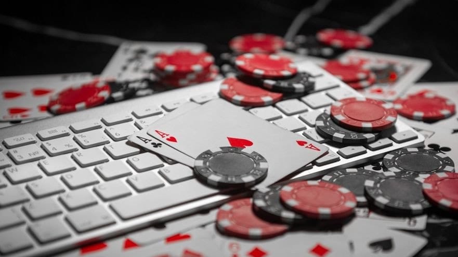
Pixel 272,238 further away than the playing card at 237,134? Reply YES or NO.
=> NO
So how far away from us is the space bar key at 161,198 in this picture in inches?
=> 19.2 in
How far away does the gray poker chip at 230,167 sit from the point where this was shot in inches?
=> 20.0 in
How far is pixel 296,118 from me, looking through this camera in inches?
=> 22.8 in
